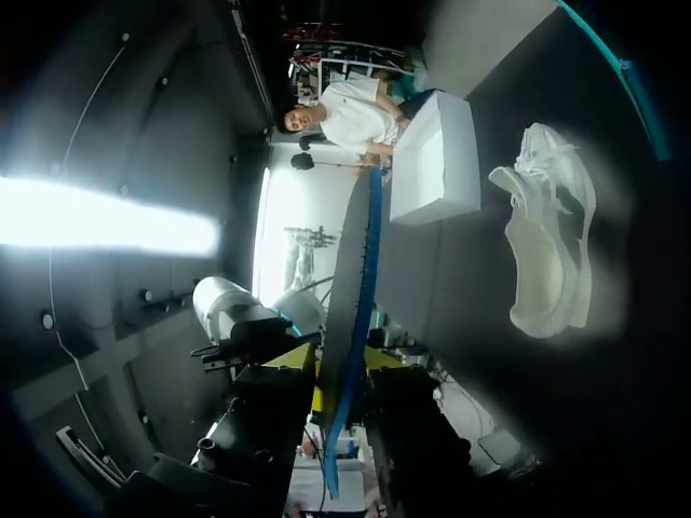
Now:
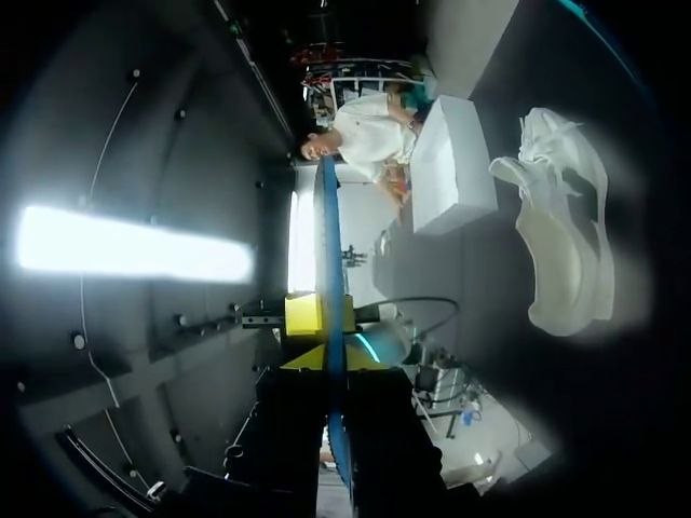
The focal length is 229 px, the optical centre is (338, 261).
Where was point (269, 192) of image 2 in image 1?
[241, 167]
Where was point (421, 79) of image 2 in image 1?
[412, 70]
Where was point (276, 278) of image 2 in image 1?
[242, 254]
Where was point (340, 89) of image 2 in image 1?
[327, 69]
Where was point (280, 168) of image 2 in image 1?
[255, 144]
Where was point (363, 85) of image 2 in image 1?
[351, 69]
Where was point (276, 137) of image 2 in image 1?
[255, 112]
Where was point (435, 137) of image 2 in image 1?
[423, 130]
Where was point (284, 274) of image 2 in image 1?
[250, 250]
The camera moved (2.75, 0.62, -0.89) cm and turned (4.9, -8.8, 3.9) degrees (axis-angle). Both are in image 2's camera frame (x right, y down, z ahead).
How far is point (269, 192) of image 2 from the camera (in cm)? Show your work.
Same point in image 1: (241, 167)
Lens distortion: too large to triangulate
Estimated depth ~ 452.2 cm
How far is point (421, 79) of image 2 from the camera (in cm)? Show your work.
Same point in image 1: (412, 70)
Lens distortion: too large to triangulate
Estimated depth ~ 223.5 cm
